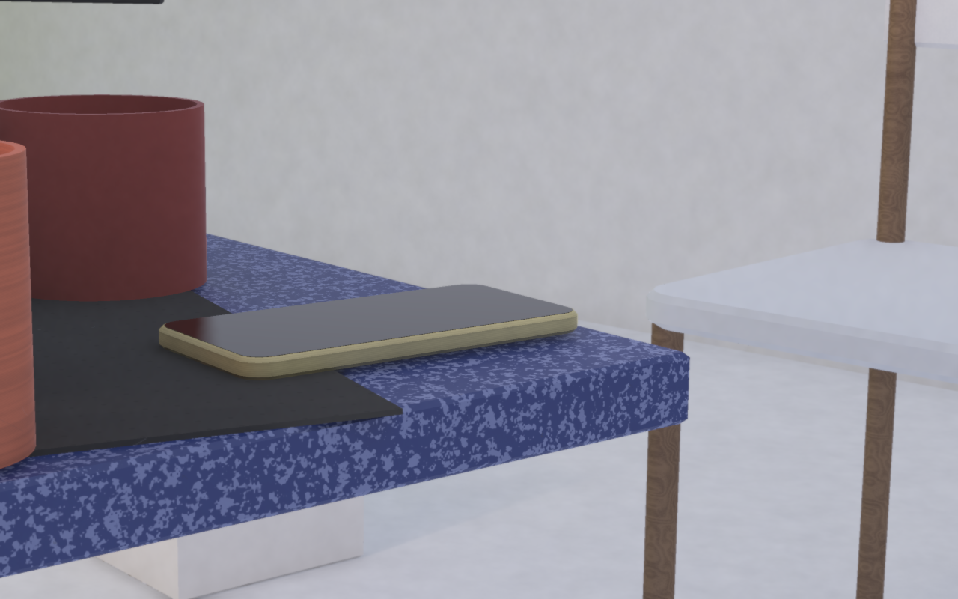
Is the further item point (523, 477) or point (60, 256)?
point (523, 477)

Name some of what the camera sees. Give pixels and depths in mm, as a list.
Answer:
- mug [112,194]: 764 mm

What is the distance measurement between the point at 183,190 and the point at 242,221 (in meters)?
3.564

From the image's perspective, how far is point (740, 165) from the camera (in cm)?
339.2

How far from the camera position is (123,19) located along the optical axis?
450.9 cm

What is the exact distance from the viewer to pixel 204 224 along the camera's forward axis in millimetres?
809

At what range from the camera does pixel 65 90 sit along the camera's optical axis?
4.701 meters

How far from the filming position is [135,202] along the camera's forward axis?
2.521 feet

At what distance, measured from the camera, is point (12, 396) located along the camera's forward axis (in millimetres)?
535

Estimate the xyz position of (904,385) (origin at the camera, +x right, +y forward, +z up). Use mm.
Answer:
(732, 3202, -147)

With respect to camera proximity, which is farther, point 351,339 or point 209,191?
point 209,191

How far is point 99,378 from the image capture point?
641mm

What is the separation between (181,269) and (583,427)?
21.0cm

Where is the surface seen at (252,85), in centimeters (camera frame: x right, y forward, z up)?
(-51.5, 423.4, 48.6)

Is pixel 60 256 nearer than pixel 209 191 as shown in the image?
Yes

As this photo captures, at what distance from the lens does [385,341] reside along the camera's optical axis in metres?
0.669

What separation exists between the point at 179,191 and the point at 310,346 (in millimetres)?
155

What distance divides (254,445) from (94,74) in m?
4.173
